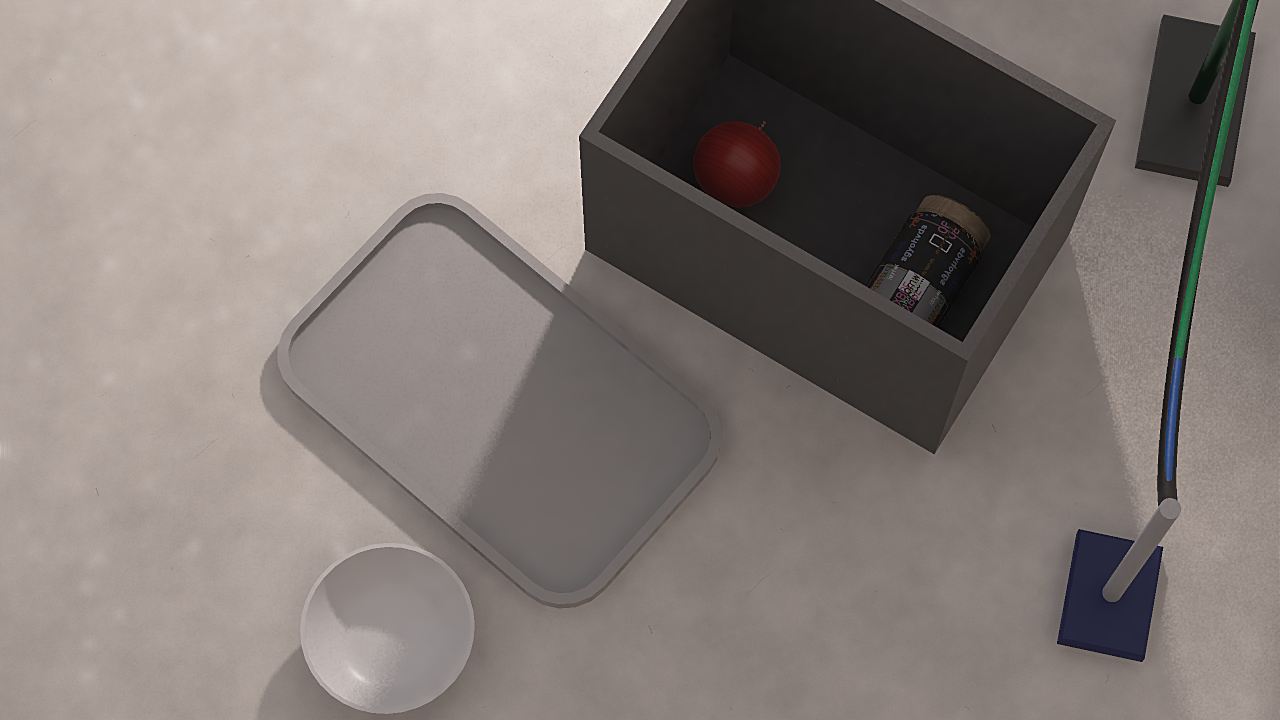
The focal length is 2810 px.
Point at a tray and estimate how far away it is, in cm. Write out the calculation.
Position in the image: (500, 399)
Opposite edges: (345, 264), (656, 530)
Size in the image = sqrt((656 - 345)^2 + (530 - 264)^2) = 409 px
Real size: about 30.6 cm
Depth = focal length * real size / size in the image = 2810 * 30.6 / 409 = 210.2 cm
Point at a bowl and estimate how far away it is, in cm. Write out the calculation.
Position in the image: (387, 628)
Opposite edges: (325, 689), (448, 566)
Size in the image = sqrt((448 - 325)^2 + (689 - 566)^2) = 174 px
Real size: about 12.1 cm
Depth = focal length * real size / size in the image = 2810 * 12.1 / 174 = 195.4 cm
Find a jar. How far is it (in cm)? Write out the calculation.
Position in the image: (931, 258)
Opposite edges: (897, 234), (968, 278)
Size in the image = sqrt((968 - 897)^2 + (278 - 234)^2) = 84 px
Real size: about 6.1 cm
Depth = focal length * real size / size in the image = 2810 * 6.1 / 84 = 204.1 cm
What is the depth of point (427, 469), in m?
2.032
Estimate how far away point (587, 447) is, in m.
2.037
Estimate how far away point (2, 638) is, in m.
1.997
